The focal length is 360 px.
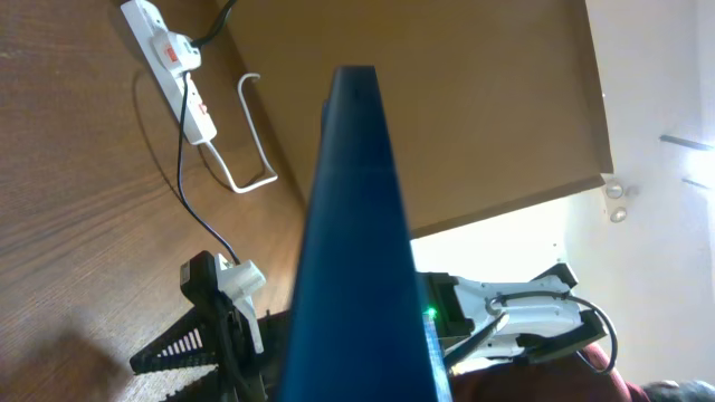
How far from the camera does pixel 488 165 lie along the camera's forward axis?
3.165ft

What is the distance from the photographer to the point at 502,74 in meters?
0.891

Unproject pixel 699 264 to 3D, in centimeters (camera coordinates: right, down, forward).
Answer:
(278.8, 50.9, 293.0)

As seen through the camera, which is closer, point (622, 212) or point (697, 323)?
point (622, 212)

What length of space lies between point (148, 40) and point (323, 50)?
47.7cm

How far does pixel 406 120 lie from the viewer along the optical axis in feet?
3.078

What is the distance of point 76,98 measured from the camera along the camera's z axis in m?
0.361

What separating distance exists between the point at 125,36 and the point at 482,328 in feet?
1.843

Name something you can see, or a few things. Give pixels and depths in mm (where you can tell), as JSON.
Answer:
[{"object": "phone", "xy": [355, 225]}, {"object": "socket", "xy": [169, 46], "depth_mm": 486}]

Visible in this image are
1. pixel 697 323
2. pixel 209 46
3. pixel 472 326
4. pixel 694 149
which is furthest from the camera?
pixel 697 323

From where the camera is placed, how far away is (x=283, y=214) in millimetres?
816

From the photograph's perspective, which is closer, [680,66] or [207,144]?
[207,144]

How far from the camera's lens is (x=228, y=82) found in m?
0.770

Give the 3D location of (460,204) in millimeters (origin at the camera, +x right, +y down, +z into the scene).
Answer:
(283, 9, 1001)

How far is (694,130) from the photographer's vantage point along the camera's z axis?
2.637 m

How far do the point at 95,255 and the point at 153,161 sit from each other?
0.156 m

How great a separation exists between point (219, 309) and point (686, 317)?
4161 mm

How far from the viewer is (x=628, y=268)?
9.830ft
